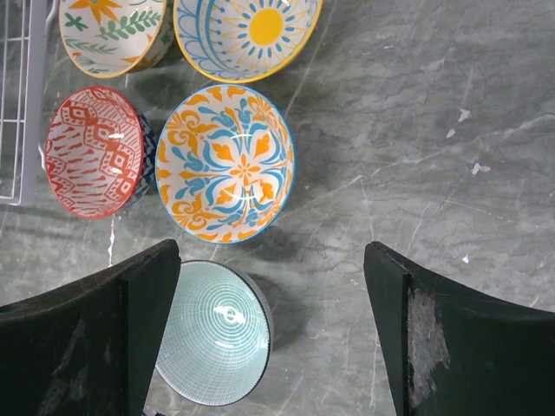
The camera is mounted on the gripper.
Q1. From where this photo was taken, how far away is the point at (x=379, y=96)?
A1. Roughly 27.1 cm

Q2. Give the depth of the point at (x=220, y=316) relative to the camera.
A2. Roughly 30.8 cm

Q3. I'd like the distance from the camera to the point at (x=280, y=65).
A3. Roughly 24.1 cm

